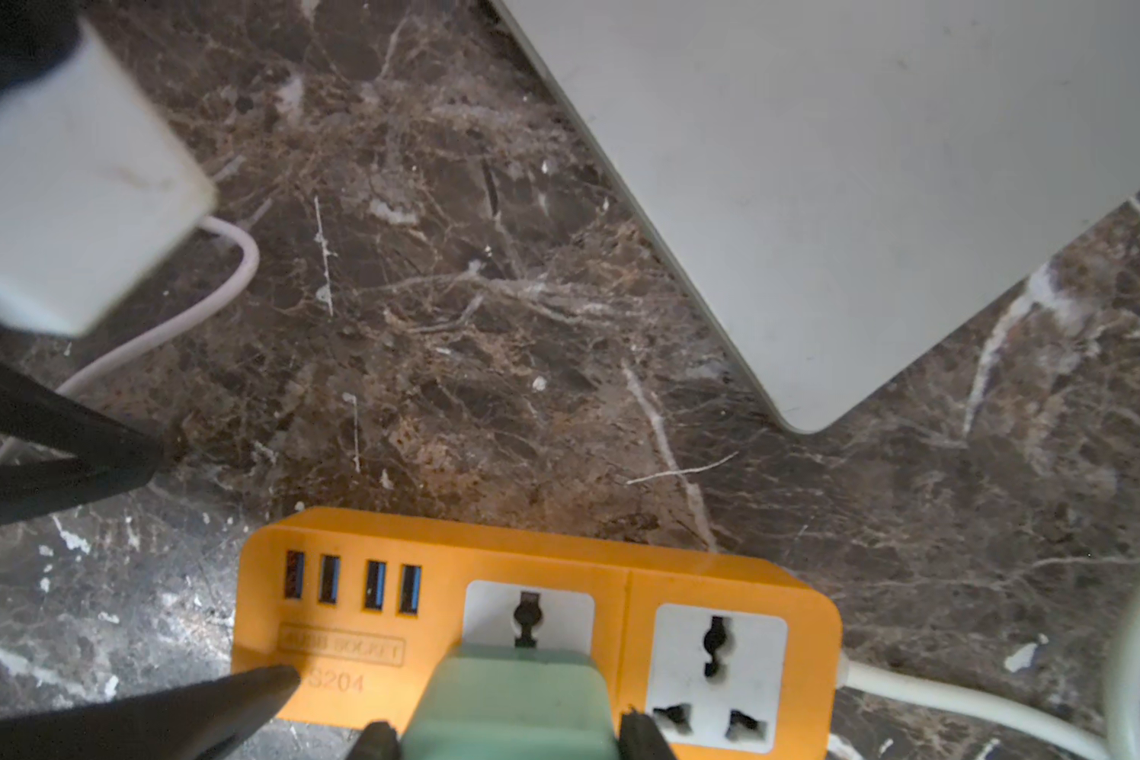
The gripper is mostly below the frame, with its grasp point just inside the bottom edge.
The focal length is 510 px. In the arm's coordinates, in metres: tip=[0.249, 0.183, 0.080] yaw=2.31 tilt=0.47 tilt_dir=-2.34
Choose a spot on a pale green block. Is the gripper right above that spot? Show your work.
Pale green block: at (513, 716)
Going straight down, the gripper lands at: (511, 746)
Offset right in the image: about 0.000 m
Offset up in the image: about 0.006 m
Image right, in the arm's axes = (cos(yaw), sin(yaw)) = (cos(2.31), sin(2.31)) = (-0.674, 0.739)
Image up, in the arm's axes = (-sin(yaw), cos(yaw)) = (-0.739, -0.674)
Move = offset right * image right + offset up * image up = 0.000 * (-0.674, 0.739) + 0.006 * (-0.739, -0.674) = (-0.004, -0.004) m
New position = tip + move = (0.249, 0.183) + (-0.004, -0.004) = (0.245, 0.179) m
Distance to move = sqrt((-0.004)^2 + (-0.004)^2) = 0.006 m
Lined up (within 0.02 m)? 0.006 < 0.02, so yes
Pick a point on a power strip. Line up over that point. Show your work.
Power strip: at (711, 639)
Going straight down, the gripper lands at: (511, 746)
Offset right in the image: about 0.052 m
Offset up in the image: about 0.005 m
Image right, in the arm's axes = (cos(yaw), sin(yaw)) = (cos(2.31), sin(2.31)) = (-0.674, 0.739)
Image up, in the arm's axes = (-sin(yaw), cos(yaw)) = (-0.739, -0.674)
Move = offset right * image right + offset up * image up = 0.052 * (-0.674, 0.739) + 0.005 * (-0.739, -0.674) = (-0.039, 0.035) m
New position = tip + move = (0.249, 0.183) + (-0.039, 0.035) = (0.210, 0.218) m
Distance to move = sqrt((-0.039)^2 + 0.035^2) = 0.052 m
Lined up before moving (within 0.02 m)? 0.052 >= 0.02, so no
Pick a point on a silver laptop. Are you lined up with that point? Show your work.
Silver laptop: at (858, 157)
Going straight down, the gripper lands at: (511, 746)
Offset right in the image: about 0.095 m
Offset up in the image: about 0.130 m
Image right, in the arm's axes = (cos(yaw), sin(yaw)) = (cos(2.31), sin(2.31)) = (-0.674, 0.739)
Image up, in the arm's axes = (-sin(yaw), cos(yaw)) = (-0.739, -0.674)
Move = offset right * image right + offset up * image up = 0.095 * (-0.674, 0.739) + 0.130 * (-0.739, -0.674) = (-0.160, -0.017) m
New position = tip + move = (0.249, 0.183) + (-0.160, -0.017) = (0.089, 0.166) m
Distance to move = sqrt((-0.160)^2 + (-0.017)^2) = 0.161 m
Lined up (within 0.02 m)? 0.161 >= 0.02, so no
